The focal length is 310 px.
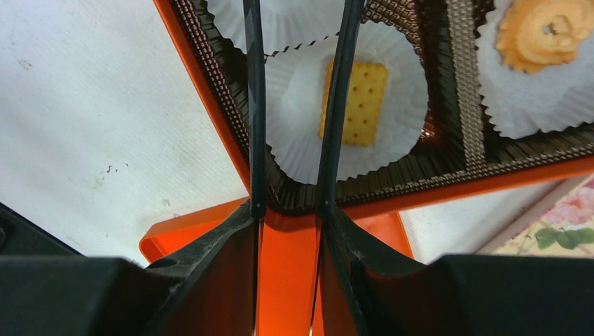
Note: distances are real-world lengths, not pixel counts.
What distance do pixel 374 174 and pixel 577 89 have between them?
0.110 meters

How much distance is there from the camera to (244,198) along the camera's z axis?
0.226 metres

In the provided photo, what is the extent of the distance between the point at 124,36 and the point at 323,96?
0.124 metres

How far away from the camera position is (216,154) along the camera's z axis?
21.1 centimetres

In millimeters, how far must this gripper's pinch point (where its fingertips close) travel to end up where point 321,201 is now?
20

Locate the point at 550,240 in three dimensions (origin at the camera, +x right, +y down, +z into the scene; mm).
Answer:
(178, 51, 209)

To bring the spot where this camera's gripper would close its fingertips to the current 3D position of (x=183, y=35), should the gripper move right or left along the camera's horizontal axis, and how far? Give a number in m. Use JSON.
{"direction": "left", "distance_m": 0.043}

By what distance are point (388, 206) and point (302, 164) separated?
5.8 cm

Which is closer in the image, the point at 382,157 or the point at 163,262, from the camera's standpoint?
the point at 163,262

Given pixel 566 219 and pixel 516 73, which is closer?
pixel 516 73

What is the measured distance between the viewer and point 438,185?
0.148 m

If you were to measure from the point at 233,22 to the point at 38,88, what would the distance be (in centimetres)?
15.5

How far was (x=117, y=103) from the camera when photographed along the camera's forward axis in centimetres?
20.1

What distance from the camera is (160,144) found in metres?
0.212

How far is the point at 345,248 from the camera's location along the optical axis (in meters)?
0.085

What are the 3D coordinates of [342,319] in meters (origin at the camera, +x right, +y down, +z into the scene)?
(0.013, 0.043, 0.085)

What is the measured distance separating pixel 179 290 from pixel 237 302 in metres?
0.050

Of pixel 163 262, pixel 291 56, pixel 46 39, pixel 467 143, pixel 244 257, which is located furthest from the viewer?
pixel 46 39

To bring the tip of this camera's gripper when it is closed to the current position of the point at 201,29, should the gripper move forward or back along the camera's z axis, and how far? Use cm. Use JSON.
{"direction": "back", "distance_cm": 2.0}

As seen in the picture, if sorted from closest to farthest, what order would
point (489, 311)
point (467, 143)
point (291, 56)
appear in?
point (489, 311)
point (467, 143)
point (291, 56)

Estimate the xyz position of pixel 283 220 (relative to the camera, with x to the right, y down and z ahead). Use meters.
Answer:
(-0.006, 0.028, 0.162)

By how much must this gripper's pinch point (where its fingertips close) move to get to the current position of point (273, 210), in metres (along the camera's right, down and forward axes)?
(-0.008, 0.004, 0.012)

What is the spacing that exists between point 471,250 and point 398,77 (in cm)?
14.9

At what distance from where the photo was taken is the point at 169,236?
0.253m

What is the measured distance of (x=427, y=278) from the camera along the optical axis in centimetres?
3.9

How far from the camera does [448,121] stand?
151 mm

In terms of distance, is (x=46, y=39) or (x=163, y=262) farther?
(x=46, y=39)
